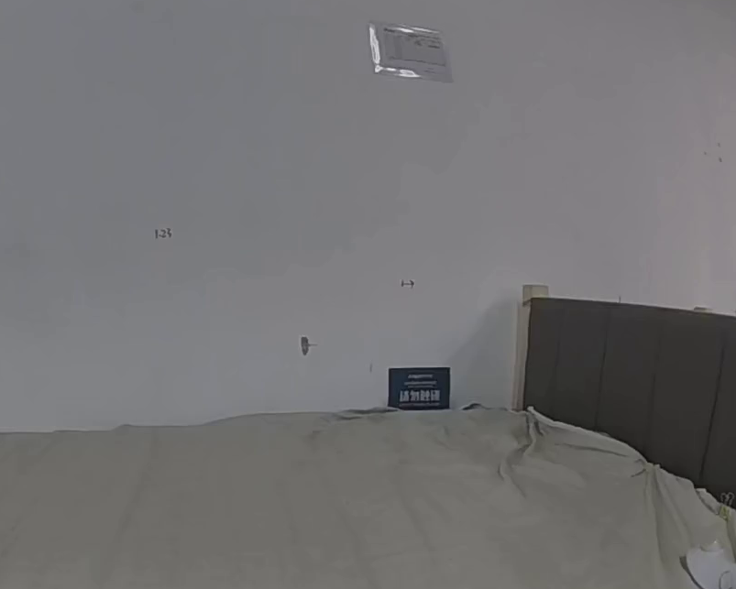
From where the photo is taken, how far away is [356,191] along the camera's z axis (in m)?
1.334

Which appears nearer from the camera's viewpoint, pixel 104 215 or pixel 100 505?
pixel 100 505

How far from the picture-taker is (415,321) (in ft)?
4.521

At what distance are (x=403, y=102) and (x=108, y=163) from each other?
769mm

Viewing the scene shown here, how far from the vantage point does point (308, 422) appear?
3.797 feet

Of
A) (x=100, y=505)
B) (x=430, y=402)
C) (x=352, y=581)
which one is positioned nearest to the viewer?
(x=352, y=581)

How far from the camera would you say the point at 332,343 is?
4.295 feet

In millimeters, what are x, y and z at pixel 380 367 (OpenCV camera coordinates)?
(34, 184, 1348)

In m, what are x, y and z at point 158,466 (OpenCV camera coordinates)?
(-0.354, 0.294, 0.807)

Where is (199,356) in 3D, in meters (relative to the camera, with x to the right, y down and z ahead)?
(-0.403, 0.146, 1.206)

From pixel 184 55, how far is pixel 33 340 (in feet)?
2.700

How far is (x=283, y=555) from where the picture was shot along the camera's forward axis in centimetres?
54.2

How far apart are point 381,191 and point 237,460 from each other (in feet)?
2.565

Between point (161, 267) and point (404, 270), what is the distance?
606 mm

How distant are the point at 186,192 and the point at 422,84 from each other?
698mm

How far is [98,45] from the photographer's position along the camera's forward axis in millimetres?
1144

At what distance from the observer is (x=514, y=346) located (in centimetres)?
146.5

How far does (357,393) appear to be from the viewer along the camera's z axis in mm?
1327

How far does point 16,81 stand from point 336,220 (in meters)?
0.891

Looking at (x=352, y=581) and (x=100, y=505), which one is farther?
(x=100, y=505)

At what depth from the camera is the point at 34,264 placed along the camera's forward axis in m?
1.087

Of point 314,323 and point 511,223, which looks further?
point 511,223

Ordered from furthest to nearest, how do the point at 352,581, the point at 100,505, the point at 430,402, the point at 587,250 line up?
the point at 587,250
the point at 430,402
the point at 100,505
the point at 352,581
